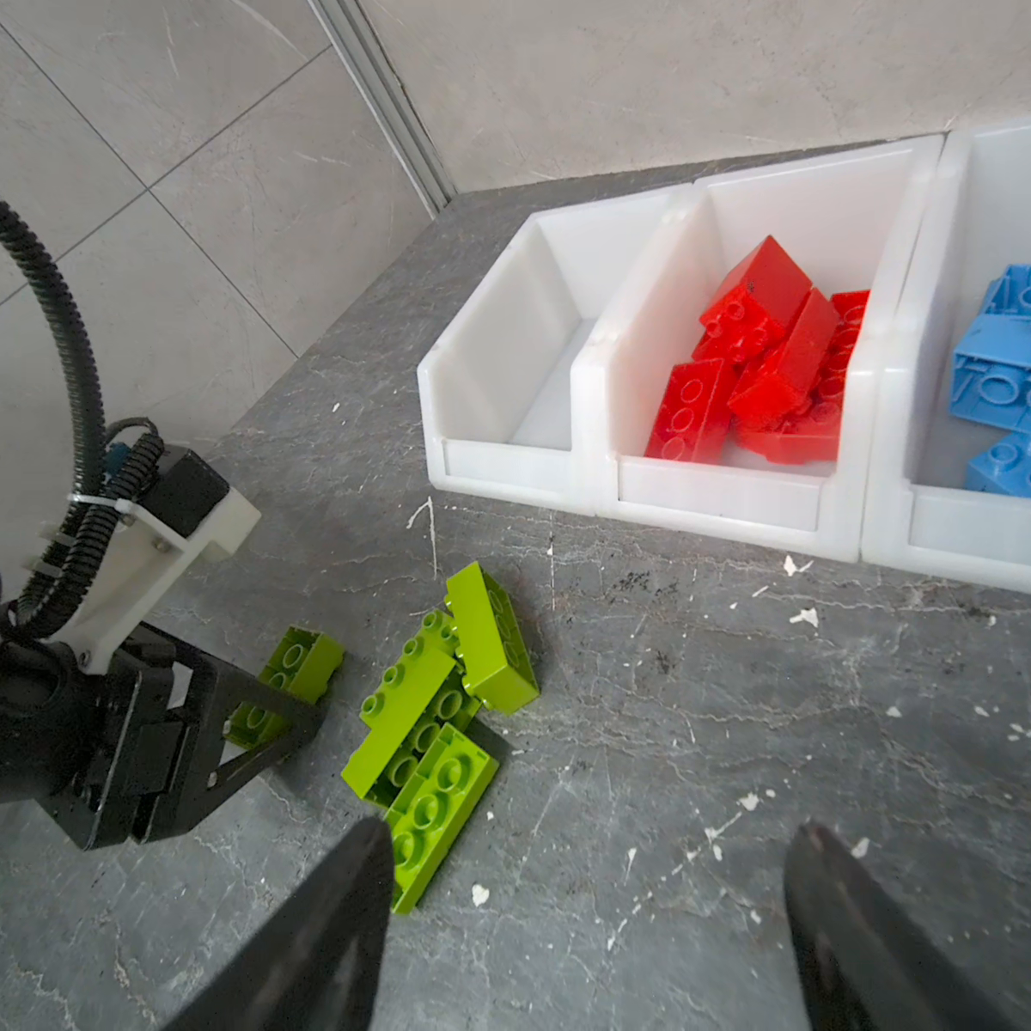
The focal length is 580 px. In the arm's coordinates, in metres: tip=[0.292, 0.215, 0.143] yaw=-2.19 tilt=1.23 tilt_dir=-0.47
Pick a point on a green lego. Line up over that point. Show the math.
Green lego: pixel (491, 638)
Where the gripper would land: (740, 951)
Gap right in the picture ≈ -0.086 m
Gap up in the picture ≈ 0.109 m
Picture right, in the arm's axes = (cos(yaw), sin(yaw)) = (cos(-2.19), sin(-2.19)) = (-0.580, -0.814)
Picture up, in the arm's axes = (-sin(yaw), cos(yaw)) = (0.814, -0.580)
Move = gap right × picture right + gap up × picture up = -0.086 × (-0.580, -0.814) + 0.109 × (0.814, -0.580) = (0.139, 0.007) m
Target = tip + move = (0.292, 0.215) + (0.139, 0.007) = (0.431, 0.222) m
Distance to move = √(0.139² + 0.007²) = 0.139 m
Already lined up (within 0.02 m)? 0.139 ≥ 0.02, so no
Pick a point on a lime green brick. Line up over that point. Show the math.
Lime green brick: pixel (417, 692)
Where the gripper would land: (740, 951)
Gap right in the picture ≈ -0.122 m
Gap up in the picture ≈ 0.092 m
Picture right, in the arm's axes = (cos(yaw), sin(yaw)) = (cos(-2.19), sin(-2.19)) = (-0.580, -0.814)
Picture up, in the arm's axes = (-sin(yaw), cos(yaw)) = (0.814, -0.580)
Move = gap right × picture right + gap up × picture up = -0.122 × (-0.580, -0.814) + 0.092 × (0.814, -0.580) = (0.146, 0.046) m
Target = tip + move = (0.292, 0.215) + (0.146, 0.046) = (0.438, 0.261) m
Distance to move = √(0.146² + 0.046²) = 0.153 m
Already lined up (within 0.02 m)? 0.153 ≥ 0.02, so no
